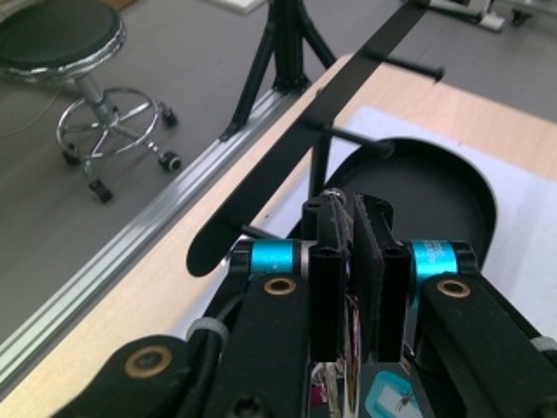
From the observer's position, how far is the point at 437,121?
1.520 ft

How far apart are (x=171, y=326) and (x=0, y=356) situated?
0.922m

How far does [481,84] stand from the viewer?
142.5 cm

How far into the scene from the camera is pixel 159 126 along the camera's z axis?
141.4 cm

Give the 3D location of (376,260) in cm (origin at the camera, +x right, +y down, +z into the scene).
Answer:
(2.1, 1.1, 7.8)

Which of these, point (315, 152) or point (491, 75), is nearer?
point (315, 152)

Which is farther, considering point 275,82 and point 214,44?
point 214,44

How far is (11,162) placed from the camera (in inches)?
53.23

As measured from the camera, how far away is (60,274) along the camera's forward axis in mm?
1102

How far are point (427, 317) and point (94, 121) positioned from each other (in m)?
1.507

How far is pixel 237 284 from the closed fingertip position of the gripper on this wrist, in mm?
42

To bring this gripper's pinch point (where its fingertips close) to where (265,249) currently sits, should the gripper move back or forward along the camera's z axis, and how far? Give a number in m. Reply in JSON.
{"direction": "back", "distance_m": 0.025}

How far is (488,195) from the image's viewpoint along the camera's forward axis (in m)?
0.343

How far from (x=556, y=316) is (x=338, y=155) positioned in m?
0.254

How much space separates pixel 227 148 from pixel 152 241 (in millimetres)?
409

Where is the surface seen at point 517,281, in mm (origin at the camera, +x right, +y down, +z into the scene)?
(213, 64, 318)

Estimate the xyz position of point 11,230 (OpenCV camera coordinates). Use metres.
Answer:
(-0.799, 0.065, 1.194)

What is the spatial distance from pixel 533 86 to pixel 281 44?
3.281 ft

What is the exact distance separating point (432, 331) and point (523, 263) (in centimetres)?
32.8

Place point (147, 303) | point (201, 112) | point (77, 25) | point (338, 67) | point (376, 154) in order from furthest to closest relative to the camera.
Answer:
point (201, 112) > point (77, 25) > point (338, 67) > point (376, 154) > point (147, 303)

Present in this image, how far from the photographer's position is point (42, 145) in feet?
4.556

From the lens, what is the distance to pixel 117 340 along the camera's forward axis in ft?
1.098

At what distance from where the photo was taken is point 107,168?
1310 mm

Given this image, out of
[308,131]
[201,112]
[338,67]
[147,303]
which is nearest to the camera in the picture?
[308,131]

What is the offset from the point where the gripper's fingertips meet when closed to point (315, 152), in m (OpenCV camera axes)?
(0.006, -0.045, 0.135)

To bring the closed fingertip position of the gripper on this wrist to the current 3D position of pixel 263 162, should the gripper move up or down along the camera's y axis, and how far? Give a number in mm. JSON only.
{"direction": "up", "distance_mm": 27}
